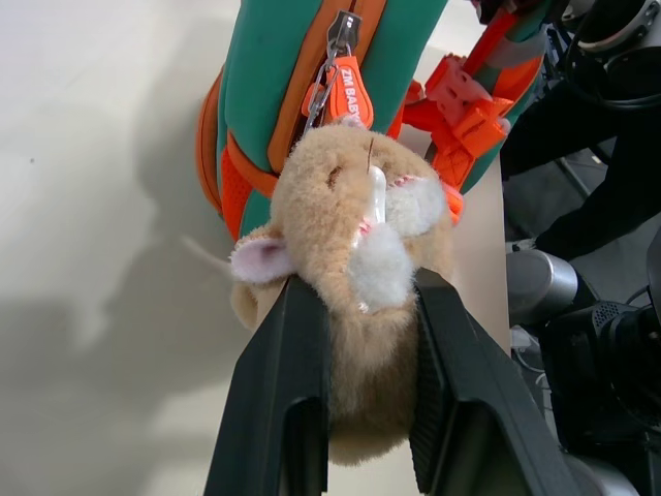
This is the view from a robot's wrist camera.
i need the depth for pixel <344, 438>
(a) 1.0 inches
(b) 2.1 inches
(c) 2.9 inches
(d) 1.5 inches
c
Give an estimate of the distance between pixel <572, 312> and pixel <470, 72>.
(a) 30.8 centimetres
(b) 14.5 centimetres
a
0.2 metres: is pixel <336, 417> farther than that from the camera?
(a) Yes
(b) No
b
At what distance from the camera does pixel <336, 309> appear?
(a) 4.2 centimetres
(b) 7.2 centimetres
b
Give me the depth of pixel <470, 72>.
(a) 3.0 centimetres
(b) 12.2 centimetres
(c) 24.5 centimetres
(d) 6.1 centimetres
c
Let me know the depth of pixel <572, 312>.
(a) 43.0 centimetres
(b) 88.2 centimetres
a
